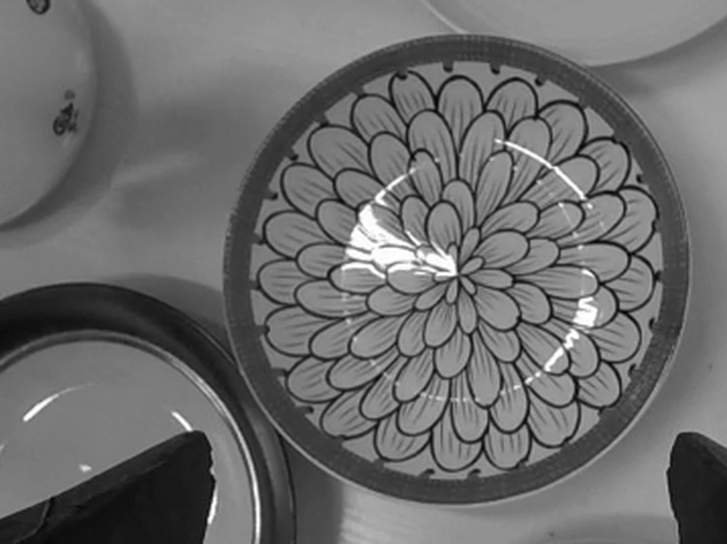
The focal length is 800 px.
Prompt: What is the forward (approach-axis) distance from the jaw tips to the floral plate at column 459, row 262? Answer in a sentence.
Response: Moving straight along its axis, the tool tip reaches the level of the floral plate at column 459, row 262 after 18.9 centimetres.

